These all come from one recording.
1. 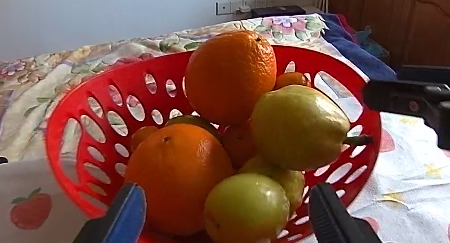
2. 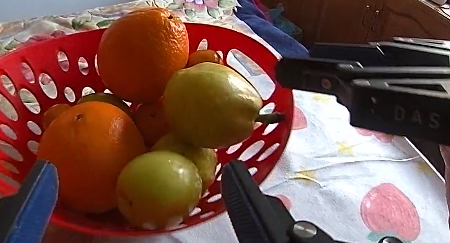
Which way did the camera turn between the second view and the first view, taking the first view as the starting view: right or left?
right
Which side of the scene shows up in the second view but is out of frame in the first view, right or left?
right
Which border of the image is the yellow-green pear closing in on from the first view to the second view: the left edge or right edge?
left edge
